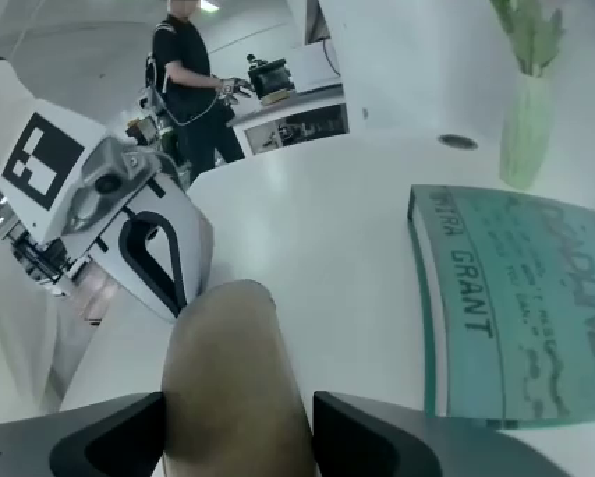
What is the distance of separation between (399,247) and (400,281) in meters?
0.036

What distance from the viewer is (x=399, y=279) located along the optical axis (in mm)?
161

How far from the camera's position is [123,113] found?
2659mm

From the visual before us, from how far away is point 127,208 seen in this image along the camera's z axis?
0.409 ft

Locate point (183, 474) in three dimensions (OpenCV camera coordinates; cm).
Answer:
(-3.6, 8.3, 3.7)

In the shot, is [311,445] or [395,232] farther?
[395,232]

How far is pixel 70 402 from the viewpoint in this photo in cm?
9.5

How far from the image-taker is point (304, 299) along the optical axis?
0.537 feet

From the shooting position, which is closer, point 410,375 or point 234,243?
point 410,375

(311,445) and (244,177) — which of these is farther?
(244,177)

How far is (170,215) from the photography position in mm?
131

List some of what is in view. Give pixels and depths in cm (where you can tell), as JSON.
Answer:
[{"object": "person", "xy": [184, 69]}, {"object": "case", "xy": [237, 452], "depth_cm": 4.4}]

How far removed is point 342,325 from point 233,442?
0.352 feet

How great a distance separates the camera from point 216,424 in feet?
0.166

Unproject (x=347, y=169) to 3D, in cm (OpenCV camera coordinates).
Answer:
(7.4, -10.0, 31.7)

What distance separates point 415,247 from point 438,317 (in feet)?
0.243

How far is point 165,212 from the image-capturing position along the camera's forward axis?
13.0 centimetres

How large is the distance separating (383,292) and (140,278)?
0.612 ft
